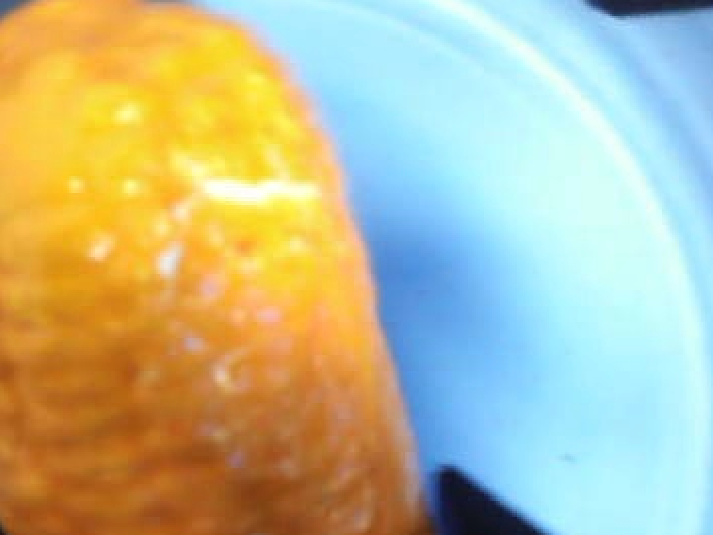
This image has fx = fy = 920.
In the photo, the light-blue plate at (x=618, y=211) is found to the right of the gripper.
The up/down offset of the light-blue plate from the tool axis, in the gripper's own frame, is 3.1 cm up.
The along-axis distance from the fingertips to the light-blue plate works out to 3.0 cm.
